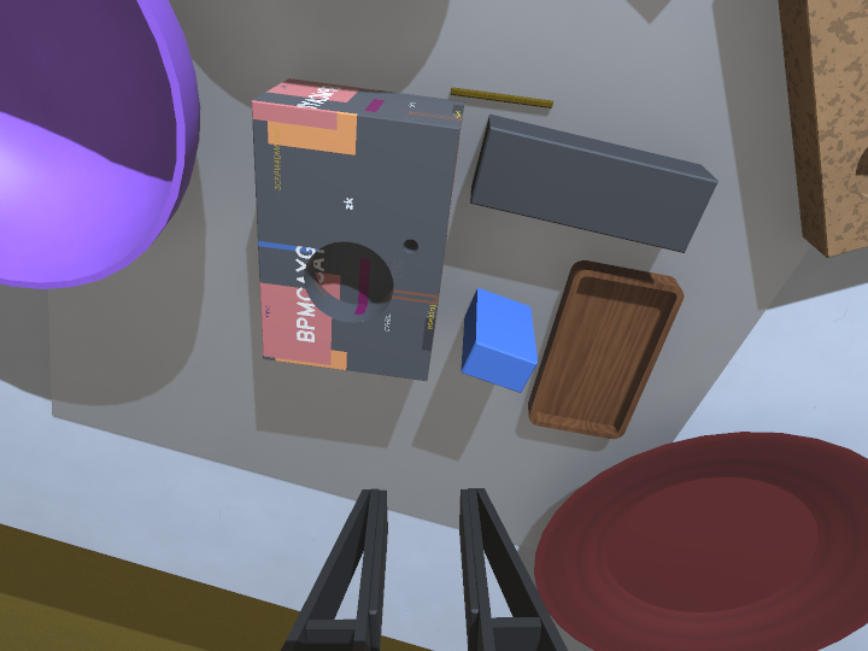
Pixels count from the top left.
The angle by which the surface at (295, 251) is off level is 0°.
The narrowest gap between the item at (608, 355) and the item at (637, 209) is 0.9 inches.
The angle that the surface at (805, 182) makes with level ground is 90°.
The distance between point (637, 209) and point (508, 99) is 2.9 inches.
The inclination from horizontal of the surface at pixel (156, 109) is 16°.
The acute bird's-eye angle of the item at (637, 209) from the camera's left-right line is 12°.
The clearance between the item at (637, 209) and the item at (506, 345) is 2.0 inches.
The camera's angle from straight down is 31°.
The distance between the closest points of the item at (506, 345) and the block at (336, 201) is 0.6 inches.
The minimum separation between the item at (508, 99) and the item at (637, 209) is 0.2 inches.
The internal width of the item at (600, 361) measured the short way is 1.9 inches.
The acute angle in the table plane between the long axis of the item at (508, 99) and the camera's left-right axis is 6°.
